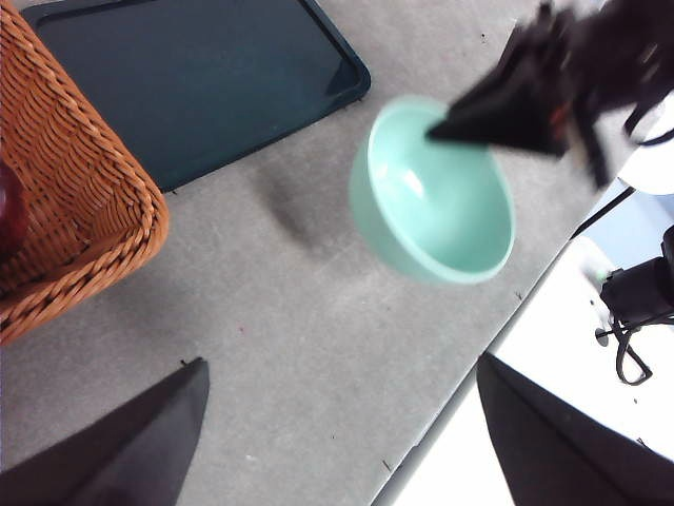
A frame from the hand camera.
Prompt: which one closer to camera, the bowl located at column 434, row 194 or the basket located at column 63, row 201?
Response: the basket

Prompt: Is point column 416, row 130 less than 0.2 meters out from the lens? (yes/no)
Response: no

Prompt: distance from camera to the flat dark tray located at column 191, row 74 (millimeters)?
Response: 389 millimeters

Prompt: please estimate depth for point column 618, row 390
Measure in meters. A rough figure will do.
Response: 0.49 meters

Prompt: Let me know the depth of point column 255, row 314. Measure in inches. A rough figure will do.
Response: 13 inches

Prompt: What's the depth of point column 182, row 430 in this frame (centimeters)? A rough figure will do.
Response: 11 centimeters

